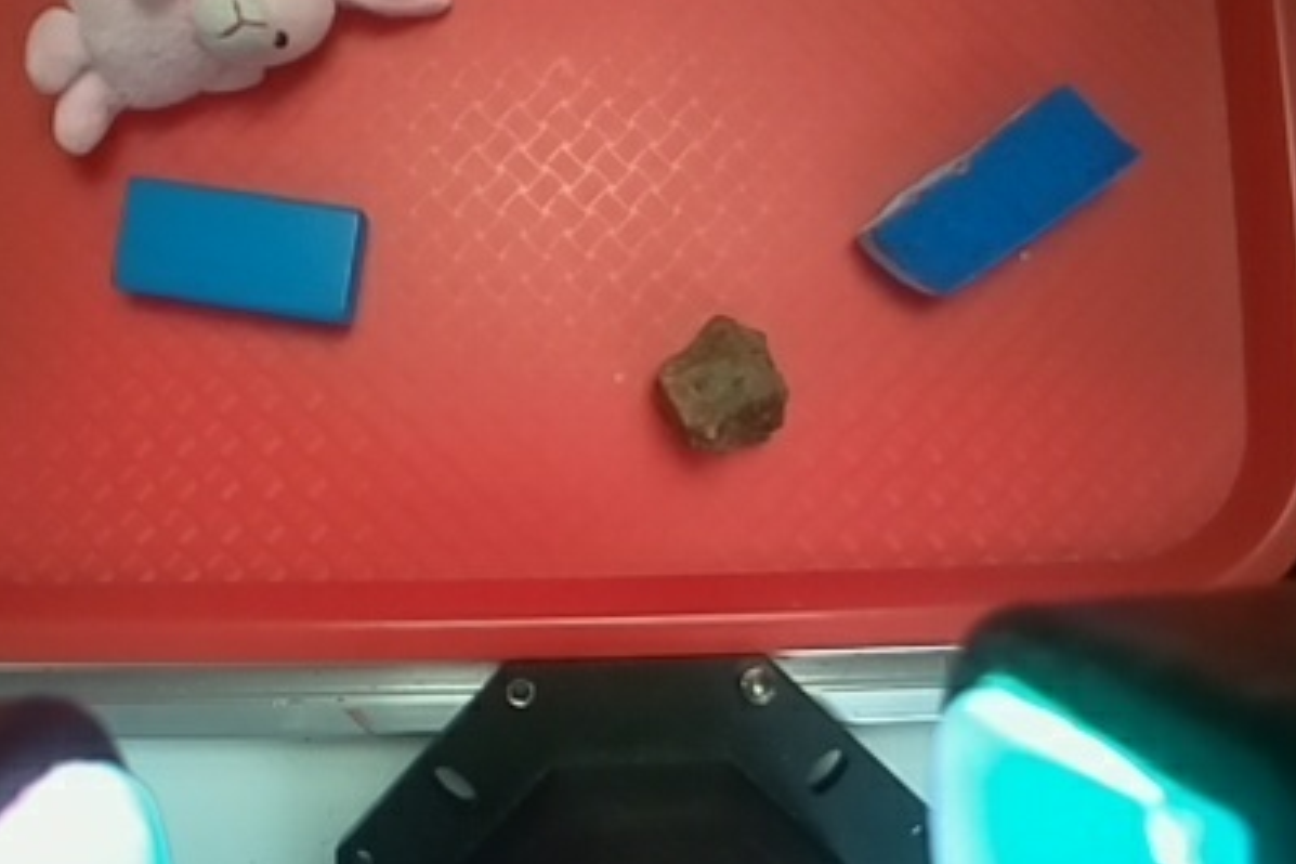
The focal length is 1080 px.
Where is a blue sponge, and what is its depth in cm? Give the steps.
Pixel: (946, 228)
Opposite edges: (970, 155), (1028, 241)
Size in pixels = √((1028 - 970)² + (241 - 155)²) = 104 px
Real size ≈ 2.7 cm
Depth = focal length × real size / size in pixels = 1080 × 2.7 / 104 = 28.0 cm
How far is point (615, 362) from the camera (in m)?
0.285
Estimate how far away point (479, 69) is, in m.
0.288
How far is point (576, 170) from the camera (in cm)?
28.7
